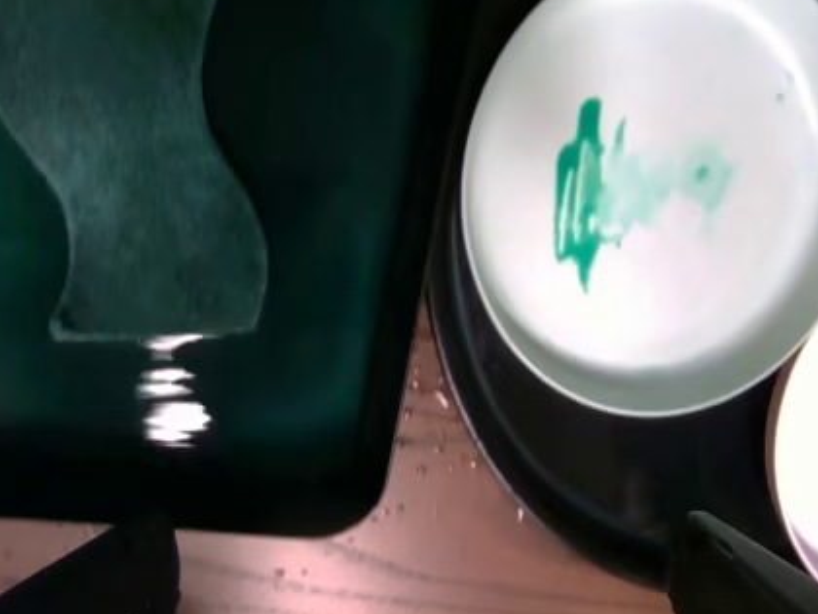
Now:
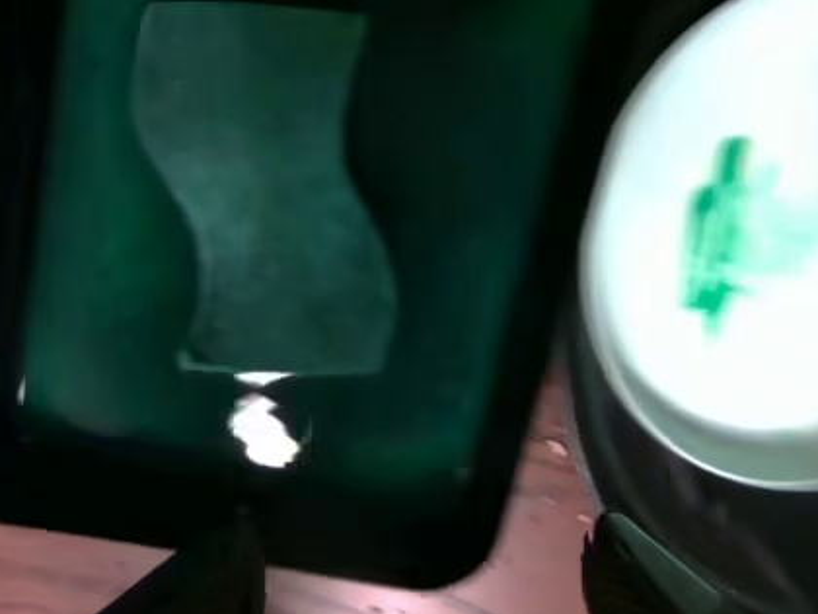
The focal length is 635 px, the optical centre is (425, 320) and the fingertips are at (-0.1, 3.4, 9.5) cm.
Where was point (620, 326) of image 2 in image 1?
[502, 279]
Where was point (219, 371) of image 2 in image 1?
[93, 339]
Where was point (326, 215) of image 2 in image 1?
[192, 179]
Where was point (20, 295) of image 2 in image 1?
out of view
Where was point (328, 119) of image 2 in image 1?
[187, 82]
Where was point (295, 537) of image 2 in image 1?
[188, 501]
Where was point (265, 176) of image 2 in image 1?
[127, 141]
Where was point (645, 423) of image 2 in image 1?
[531, 368]
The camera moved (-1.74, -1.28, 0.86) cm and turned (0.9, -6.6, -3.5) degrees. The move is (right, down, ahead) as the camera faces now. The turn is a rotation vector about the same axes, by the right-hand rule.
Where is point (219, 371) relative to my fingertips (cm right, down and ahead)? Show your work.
Same point in image 1: (93, 339)
Lens distortion: small
Without the rotation = (93, 339) rotated by (-0.9, 6.6, 3.5) degrees = (180, 331)
Parallax in y = 331 - 371 = -40 px
Pixels from centre = 331 - 320 = 11 px
Depth = (focal length * move down - pixels from centre * move ahead) / parallax = (635 * (-1.28) - 11 * 0.86) / (-40) = (-812.8 - 9.46) / (-40) = -822.26 / (-40) = 20.6 cm
Right of the camera = (x - centre x) * depth / focal length = (219 - 425) * 20.6 / 635 = -6.7 cm
Down from the camera = (y - centre y) * depth / focal length = (371 - 320) * 20.6 / 635 = 1.7 cm
Offset = (right, down, depth) - fingertips = (-6.7, 1.7, 20.6) - (-0.1, 3.4, 9.5) = (-6.6, -1.7, 11.1) cm
Between the fingers? no
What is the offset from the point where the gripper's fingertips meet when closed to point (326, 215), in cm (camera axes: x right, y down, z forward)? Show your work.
Same point in image 1: (192, 179)
Lens distortion: small
Without the rotation = (192, 179) rotated by (-0.9, 6.6, 3.5) degrees = (281, 183)
Parallax in x = 281 - 326 = -45 px
Pixels from centre = 281 - 425 = -144 px
Depth = (focal length * move right - pixels from centre * move ahead) / parallax = (635 * (-1.74) - (-144) * 0.86) / (-45) = (-1104.9 - (-123.84)) / (-45) = -981.06 / (-45) = 21.8 cm
Right of the camera = (x - centre x) * depth / focal length = (326 - 425) * 21.8 / 635 = -3.4 cm
Down from the camera = (y - centre y) * depth / focal length = (215 - 320) * 21.8 / 635 = -3.6 cm
Offset = (right, down, depth) - fingertips = (-3.4, -3.6, 21.8) - (-0.1, 3.4, 9.5) = (-3.3, -7.0, 12.3) cm
Between the fingers? no
